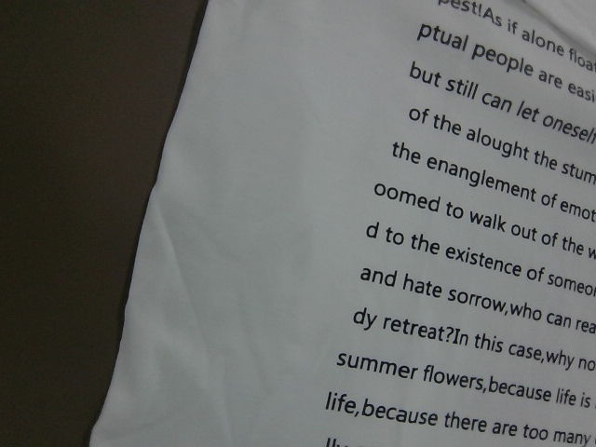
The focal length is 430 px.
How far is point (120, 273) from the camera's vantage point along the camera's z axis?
190mm

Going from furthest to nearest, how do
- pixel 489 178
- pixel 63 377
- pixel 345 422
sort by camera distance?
1. pixel 489 178
2. pixel 345 422
3. pixel 63 377

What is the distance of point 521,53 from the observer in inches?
9.71

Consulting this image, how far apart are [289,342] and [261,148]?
0.308ft

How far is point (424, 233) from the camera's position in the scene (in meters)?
0.23

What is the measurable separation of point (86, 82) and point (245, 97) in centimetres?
6.9

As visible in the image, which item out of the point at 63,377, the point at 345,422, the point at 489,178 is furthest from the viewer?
the point at 489,178

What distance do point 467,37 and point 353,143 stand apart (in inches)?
3.55

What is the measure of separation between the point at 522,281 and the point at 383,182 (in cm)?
10.2

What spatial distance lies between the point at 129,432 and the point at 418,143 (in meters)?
0.20

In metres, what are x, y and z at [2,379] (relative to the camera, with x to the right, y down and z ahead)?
(-0.122, 0.063, 0.177)

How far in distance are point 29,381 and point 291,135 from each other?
15.7 cm

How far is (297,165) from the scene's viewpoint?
212mm

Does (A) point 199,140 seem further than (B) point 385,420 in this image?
No

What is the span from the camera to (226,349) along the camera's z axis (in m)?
0.20

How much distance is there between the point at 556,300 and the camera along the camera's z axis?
0.829 feet

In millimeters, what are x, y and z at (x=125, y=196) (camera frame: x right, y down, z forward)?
(-76, -13, 191)

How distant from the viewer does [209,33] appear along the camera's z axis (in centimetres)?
20.0

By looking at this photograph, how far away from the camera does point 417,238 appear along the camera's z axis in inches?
9.02

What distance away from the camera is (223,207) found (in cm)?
20.1

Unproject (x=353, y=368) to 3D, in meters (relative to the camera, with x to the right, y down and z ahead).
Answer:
(0.028, 0.071, 0.217)

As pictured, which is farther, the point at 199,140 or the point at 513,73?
the point at 513,73

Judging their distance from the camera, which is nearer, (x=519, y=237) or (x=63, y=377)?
(x=63, y=377)
